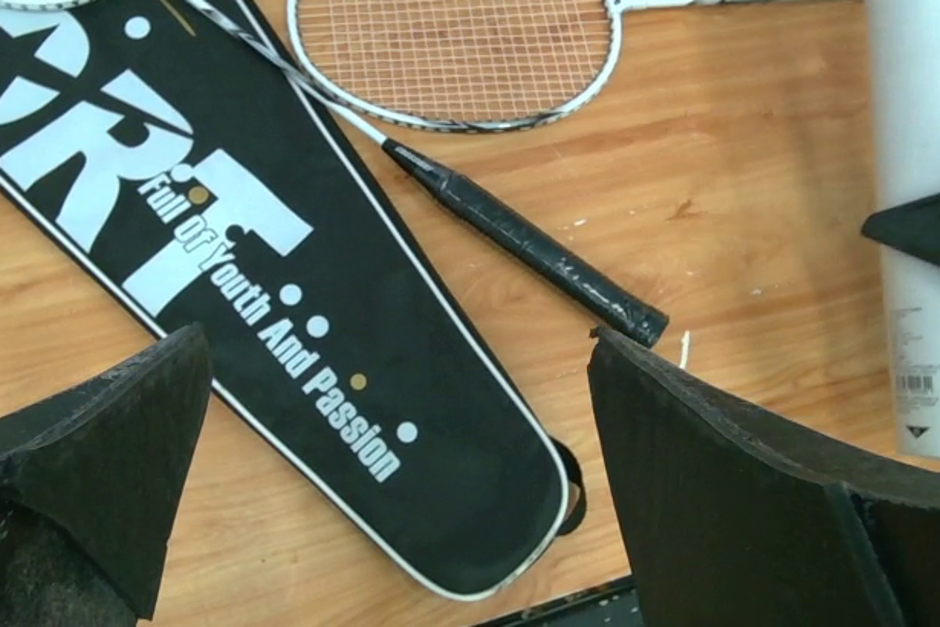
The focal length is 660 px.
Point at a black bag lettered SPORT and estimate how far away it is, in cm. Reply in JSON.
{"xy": [190, 176], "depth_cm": 40.4}
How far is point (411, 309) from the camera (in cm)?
38.4
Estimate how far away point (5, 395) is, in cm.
37.2
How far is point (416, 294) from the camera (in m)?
0.388
